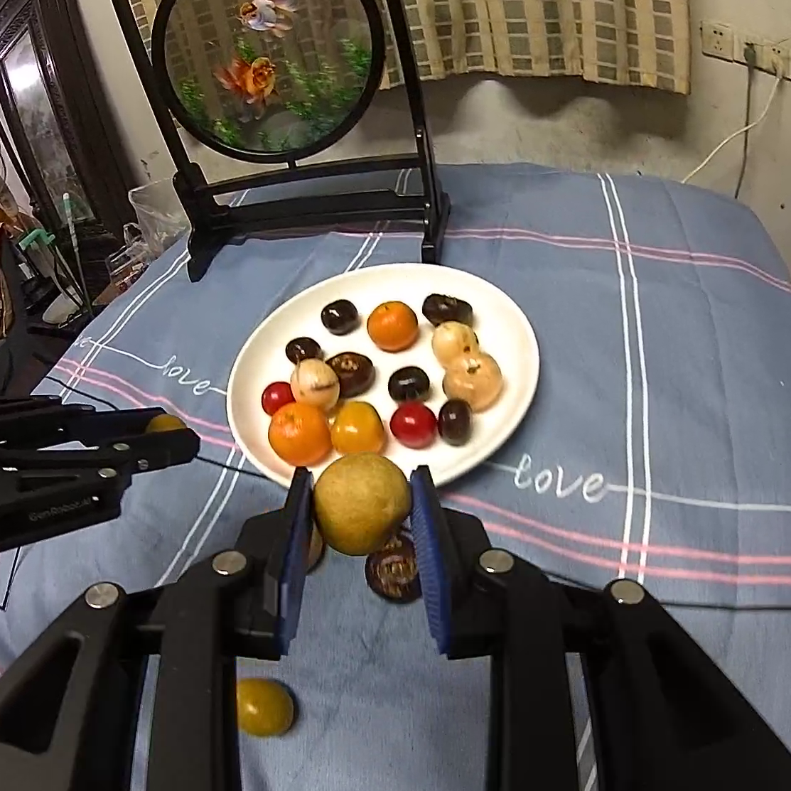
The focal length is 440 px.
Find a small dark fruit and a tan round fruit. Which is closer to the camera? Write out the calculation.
Small dark fruit: pixel (455, 419), depth ≈ 29.2 cm
Tan round fruit: pixel (360, 493), depth ≈ 11.0 cm
Comparison: 11.0 < 29.2
Closer to the camera: tan round fruit
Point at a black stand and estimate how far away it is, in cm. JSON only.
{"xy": [332, 201], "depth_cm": 53.2}
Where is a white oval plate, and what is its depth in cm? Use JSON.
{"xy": [506, 332], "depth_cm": 35.2}
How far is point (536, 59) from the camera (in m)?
0.71
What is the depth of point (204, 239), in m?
0.60
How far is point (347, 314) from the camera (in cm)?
40.9
